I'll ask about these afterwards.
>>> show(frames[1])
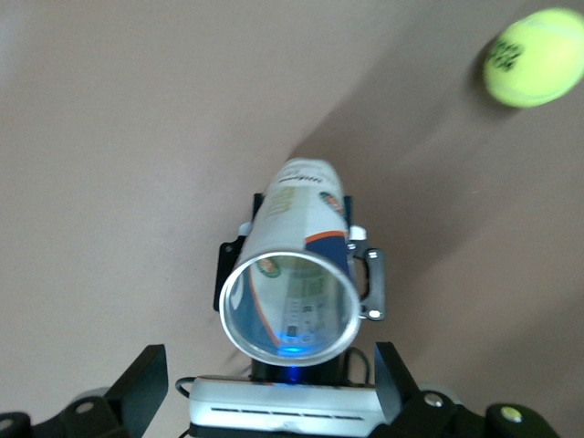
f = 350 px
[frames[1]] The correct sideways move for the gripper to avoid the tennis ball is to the left.
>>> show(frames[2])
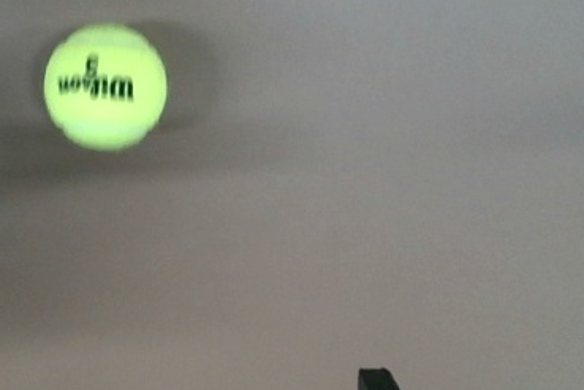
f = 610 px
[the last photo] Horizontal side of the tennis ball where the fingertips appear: right
